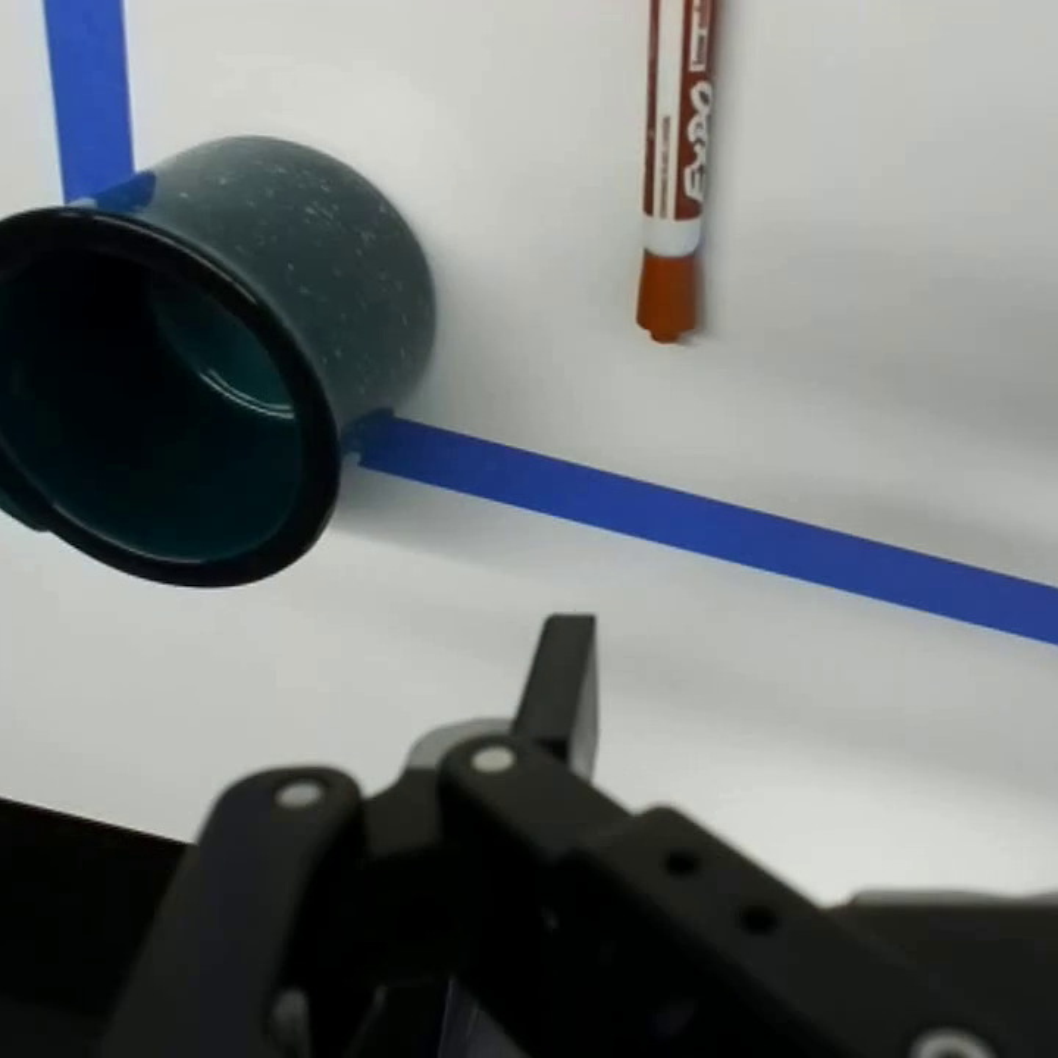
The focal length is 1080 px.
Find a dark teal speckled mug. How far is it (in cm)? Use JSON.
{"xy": [182, 321], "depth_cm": 34.1}
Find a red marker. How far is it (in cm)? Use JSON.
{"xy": [679, 46], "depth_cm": 27.0}
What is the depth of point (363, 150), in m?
0.32
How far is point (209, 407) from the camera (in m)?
0.34
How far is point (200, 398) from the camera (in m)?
0.34
